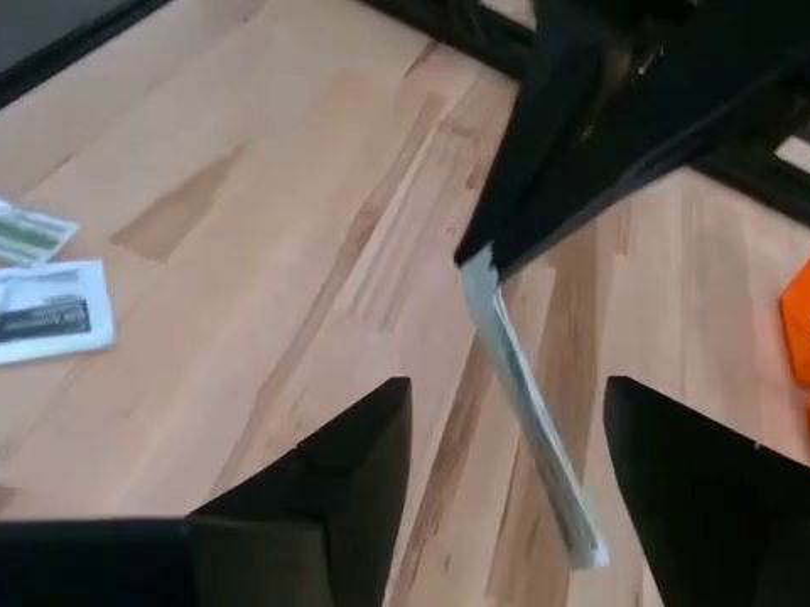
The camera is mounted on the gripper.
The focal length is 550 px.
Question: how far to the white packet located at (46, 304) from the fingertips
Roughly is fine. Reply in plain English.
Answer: From the end effector fingertips to the white packet located at (46, 304) it is 27cm.

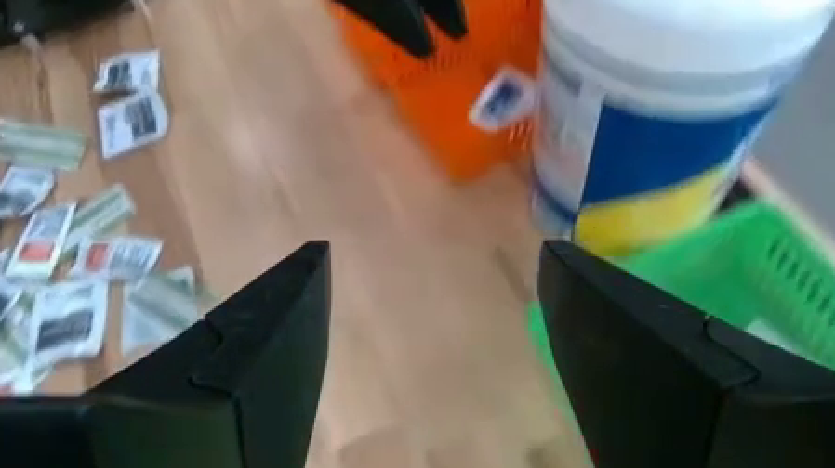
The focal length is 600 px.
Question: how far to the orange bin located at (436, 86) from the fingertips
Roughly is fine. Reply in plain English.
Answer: From the end effector fingertips to the orange bin located at (436, 86) it is 37cm.

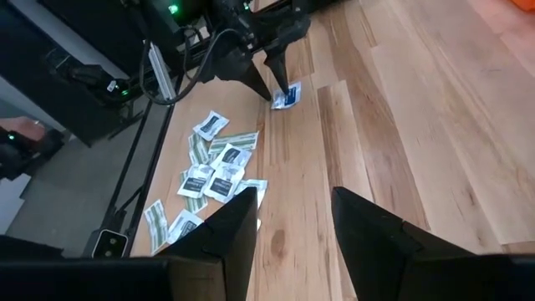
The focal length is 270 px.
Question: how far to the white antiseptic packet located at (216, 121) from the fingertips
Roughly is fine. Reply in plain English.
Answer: From the end effector fingertips to the white antiseptic packet located at (216, 121) it is 39cm.

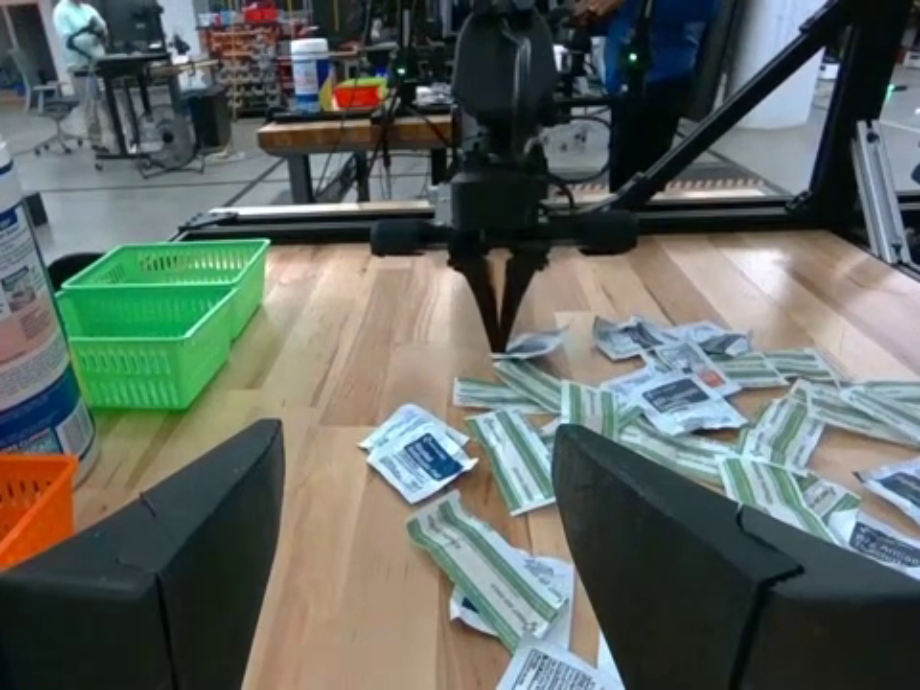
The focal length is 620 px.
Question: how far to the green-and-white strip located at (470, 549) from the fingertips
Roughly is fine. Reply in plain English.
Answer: From the end effector fingertips to the green-and-white strip located at (470, 549) it is 21cm.

